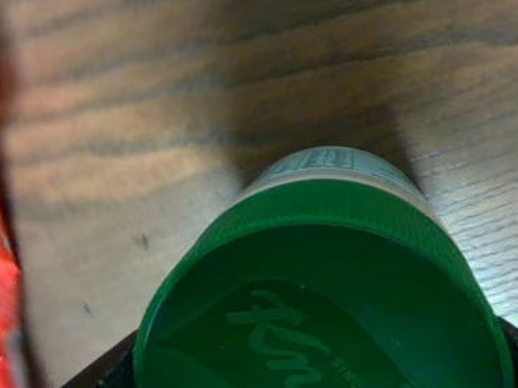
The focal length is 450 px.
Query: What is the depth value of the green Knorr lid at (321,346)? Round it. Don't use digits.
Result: Eight centimetres
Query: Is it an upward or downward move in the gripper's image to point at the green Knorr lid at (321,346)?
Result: Up
